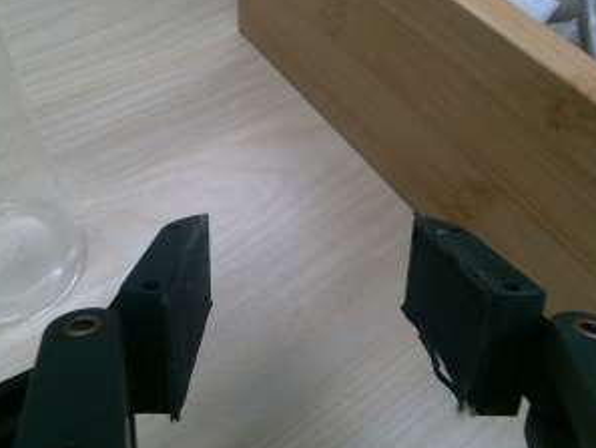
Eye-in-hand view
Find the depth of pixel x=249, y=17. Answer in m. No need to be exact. 0.20m.
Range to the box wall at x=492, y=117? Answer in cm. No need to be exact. 12cm.
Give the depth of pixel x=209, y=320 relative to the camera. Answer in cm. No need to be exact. 14cm.
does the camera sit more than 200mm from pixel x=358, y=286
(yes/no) No.
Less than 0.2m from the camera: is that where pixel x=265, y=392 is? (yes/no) Yes.
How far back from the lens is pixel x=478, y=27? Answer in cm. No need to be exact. 11cm.
